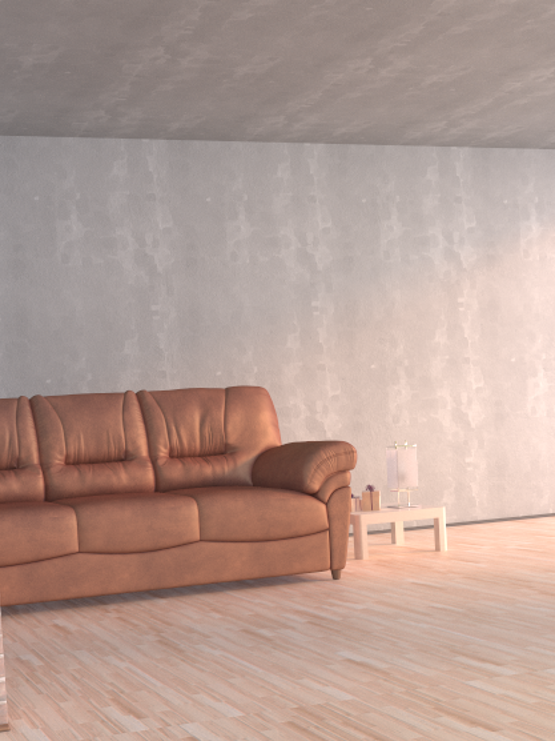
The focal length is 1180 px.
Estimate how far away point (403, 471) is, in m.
6.549
